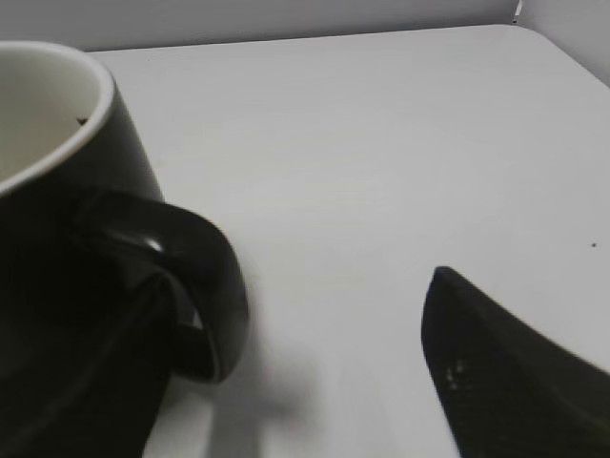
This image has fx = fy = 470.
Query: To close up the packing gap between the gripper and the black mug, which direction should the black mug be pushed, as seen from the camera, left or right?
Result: right
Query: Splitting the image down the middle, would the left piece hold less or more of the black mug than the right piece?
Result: more
